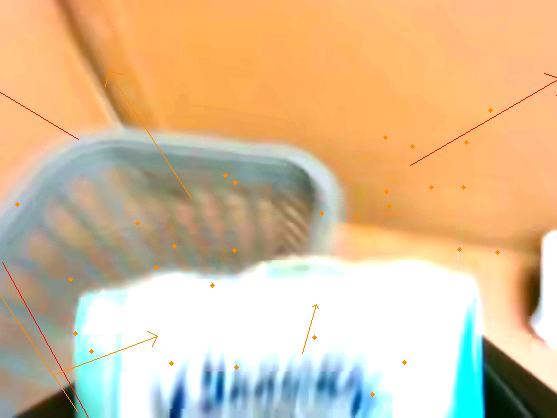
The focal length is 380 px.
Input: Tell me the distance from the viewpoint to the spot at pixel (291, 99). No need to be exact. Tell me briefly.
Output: Roughly 50 cm.
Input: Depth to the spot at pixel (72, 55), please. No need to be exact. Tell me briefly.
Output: 57 cm, roughly.
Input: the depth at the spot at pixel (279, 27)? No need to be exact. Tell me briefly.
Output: Roughly 43 cm.
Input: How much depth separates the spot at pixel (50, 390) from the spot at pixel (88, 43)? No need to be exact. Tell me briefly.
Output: It's 14 cm farther away.
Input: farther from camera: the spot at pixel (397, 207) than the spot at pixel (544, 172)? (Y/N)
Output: Y
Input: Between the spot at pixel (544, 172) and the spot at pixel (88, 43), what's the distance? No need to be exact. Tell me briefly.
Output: I'd say 64 cm.
